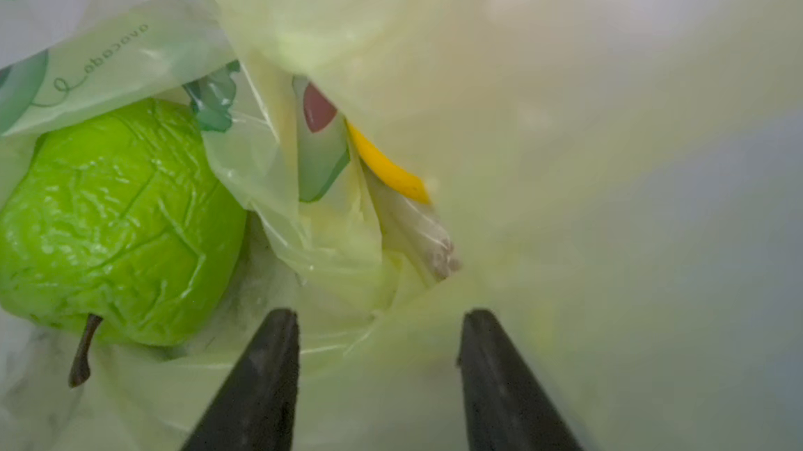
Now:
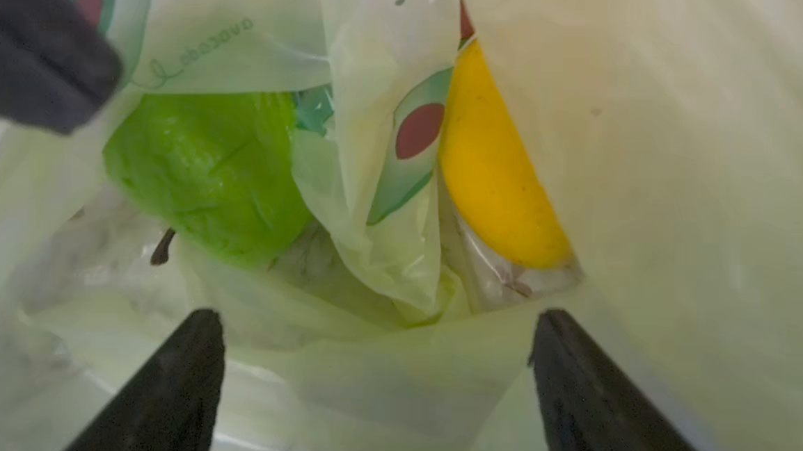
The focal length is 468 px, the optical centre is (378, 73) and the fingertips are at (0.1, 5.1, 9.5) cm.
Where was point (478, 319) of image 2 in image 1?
[432, 291]
